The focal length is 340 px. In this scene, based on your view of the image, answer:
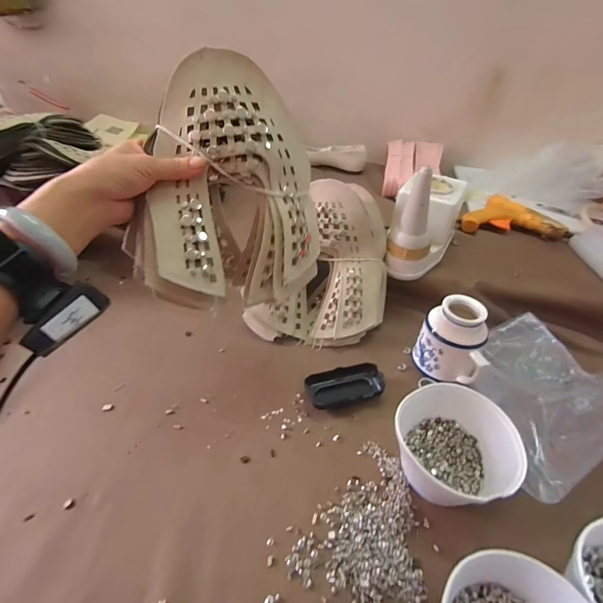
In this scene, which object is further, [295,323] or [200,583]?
[295,323]

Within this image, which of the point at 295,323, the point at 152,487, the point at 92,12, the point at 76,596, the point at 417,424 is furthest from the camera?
the point at 92,12

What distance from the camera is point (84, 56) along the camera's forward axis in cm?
106.8

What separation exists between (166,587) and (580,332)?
72.0cm

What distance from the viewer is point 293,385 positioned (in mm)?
503

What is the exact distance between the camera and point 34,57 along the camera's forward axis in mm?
1014

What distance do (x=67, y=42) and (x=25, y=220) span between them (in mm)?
1150

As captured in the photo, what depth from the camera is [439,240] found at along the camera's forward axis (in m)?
0.576

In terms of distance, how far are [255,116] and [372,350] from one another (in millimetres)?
381

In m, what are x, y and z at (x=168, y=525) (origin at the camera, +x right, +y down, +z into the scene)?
(-0.141, 0.239, 0.364)

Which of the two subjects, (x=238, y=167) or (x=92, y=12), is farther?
(x=92, y=12)

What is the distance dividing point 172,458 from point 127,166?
13.20 inches

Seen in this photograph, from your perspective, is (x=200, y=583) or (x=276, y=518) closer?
(x=200, y=583)

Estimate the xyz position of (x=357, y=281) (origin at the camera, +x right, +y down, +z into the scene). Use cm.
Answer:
(9.0, -3.3, 55.5)

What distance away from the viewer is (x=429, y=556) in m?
0.353

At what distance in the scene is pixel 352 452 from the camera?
17.01 inches

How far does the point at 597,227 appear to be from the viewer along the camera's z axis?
69.9 cm

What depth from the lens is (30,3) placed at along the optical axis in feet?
2.922

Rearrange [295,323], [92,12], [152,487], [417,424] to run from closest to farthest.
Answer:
1. [152,487]
2. [417,424]
3. [295,323]
4. [92,12]

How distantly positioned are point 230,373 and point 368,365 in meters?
0.206

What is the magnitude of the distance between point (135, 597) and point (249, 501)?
0.419ft

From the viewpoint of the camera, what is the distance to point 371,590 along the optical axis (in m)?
0.330

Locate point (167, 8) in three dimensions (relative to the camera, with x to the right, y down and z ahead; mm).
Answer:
(-413, -905, 1057)
